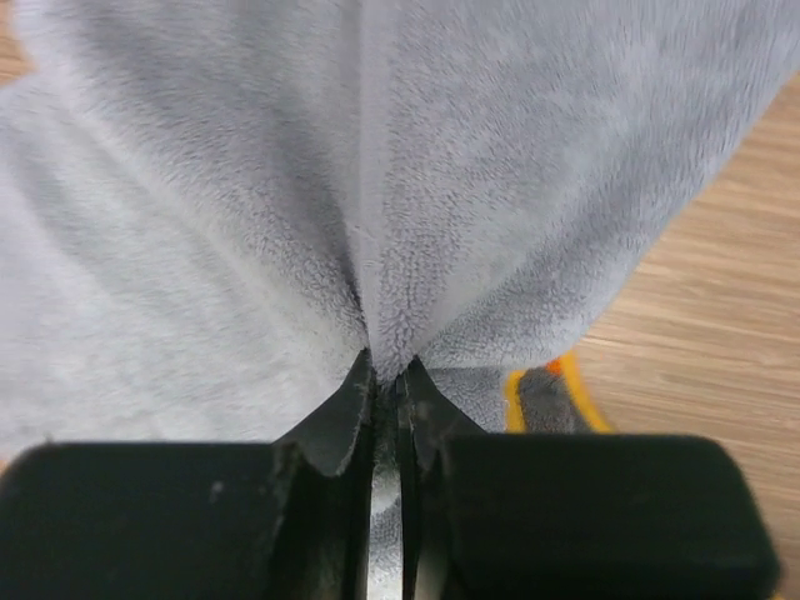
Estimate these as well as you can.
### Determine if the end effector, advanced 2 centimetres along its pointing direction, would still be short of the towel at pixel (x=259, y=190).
yes

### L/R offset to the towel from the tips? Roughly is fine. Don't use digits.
left four centimetres

